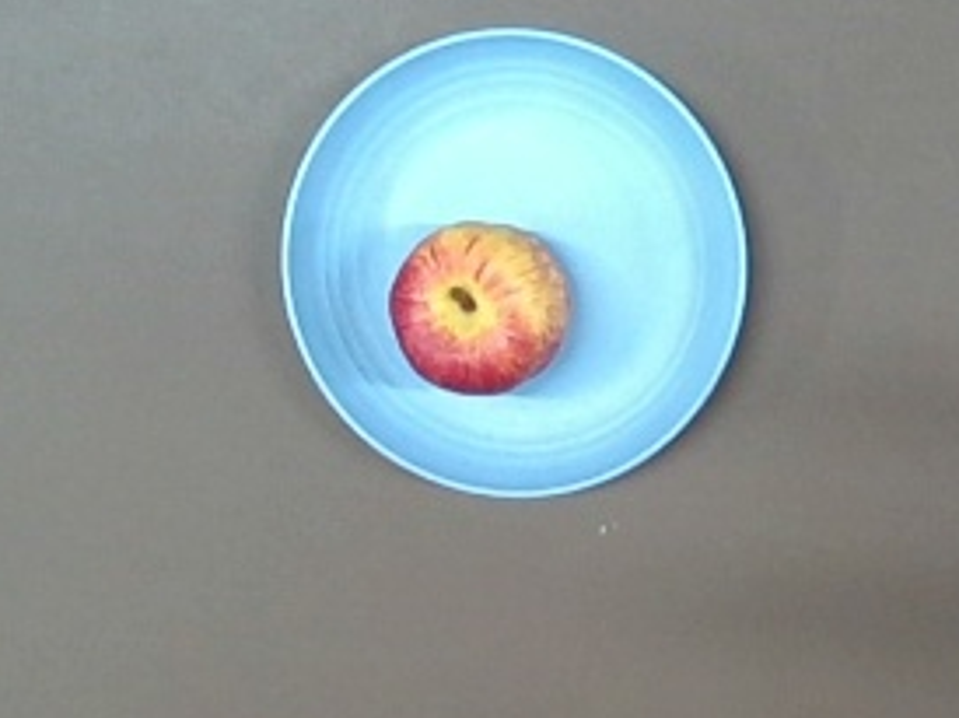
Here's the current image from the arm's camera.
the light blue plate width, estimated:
19.9 cm.
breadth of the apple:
7.2 cm.
